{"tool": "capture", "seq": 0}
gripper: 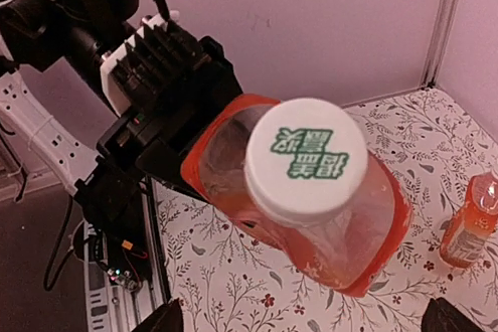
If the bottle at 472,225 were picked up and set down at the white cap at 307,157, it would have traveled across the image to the left.
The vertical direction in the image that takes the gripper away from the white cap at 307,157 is down.
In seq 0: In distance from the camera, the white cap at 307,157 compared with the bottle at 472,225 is closer.
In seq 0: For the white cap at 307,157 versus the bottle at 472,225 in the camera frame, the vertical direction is up.
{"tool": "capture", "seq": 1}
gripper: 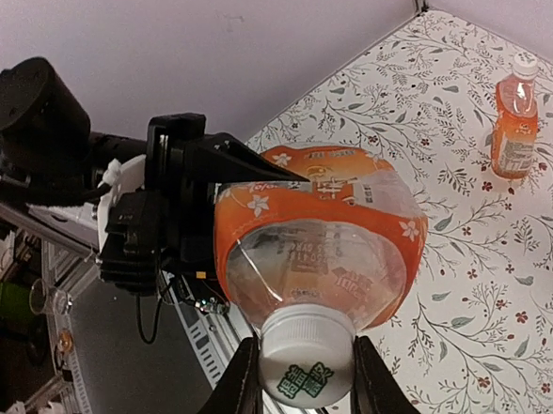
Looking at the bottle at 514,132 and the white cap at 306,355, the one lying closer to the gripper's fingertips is the white cap.
